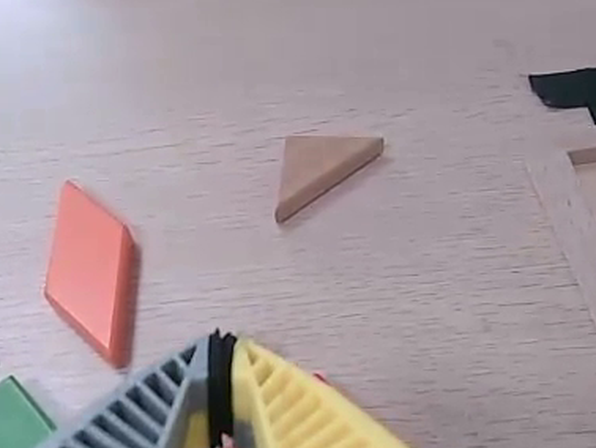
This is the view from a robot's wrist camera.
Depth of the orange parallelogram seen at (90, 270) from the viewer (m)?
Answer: approximately 0.226 meters
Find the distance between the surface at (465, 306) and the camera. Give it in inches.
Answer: approximately 8.6 inches
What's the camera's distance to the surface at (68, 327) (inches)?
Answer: approximately 8.8 inches
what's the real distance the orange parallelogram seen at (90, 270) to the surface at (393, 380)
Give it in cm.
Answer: approximately 10.0 centimeters
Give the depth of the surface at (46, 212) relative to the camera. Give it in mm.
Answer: approximately 252 millimeters
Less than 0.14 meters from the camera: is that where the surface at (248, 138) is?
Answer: no
